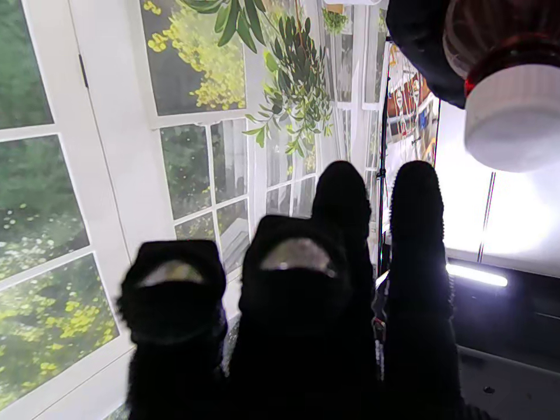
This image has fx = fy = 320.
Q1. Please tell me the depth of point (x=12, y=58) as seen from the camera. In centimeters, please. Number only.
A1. 37.1

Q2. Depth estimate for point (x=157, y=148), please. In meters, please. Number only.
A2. 0.526

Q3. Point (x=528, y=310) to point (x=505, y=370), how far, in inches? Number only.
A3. 23.7

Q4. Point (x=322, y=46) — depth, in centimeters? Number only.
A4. 86.6

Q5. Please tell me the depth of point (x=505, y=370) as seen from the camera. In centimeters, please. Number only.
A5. 210.7

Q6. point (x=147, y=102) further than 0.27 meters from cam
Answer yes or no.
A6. Yes

